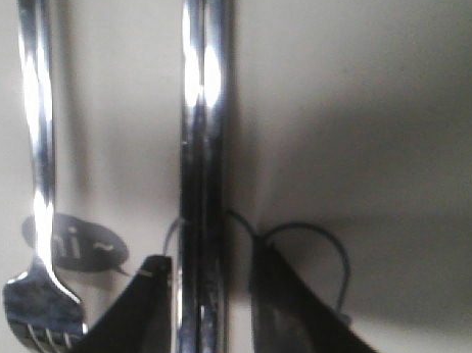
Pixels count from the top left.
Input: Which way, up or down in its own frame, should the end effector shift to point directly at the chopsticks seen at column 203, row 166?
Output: Up.
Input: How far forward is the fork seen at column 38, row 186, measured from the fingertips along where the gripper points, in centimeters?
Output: About 2.1 cm.
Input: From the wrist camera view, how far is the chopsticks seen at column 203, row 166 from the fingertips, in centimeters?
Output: About 2.9 cm.
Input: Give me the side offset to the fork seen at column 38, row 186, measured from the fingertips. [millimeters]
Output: 46 mm to the left.
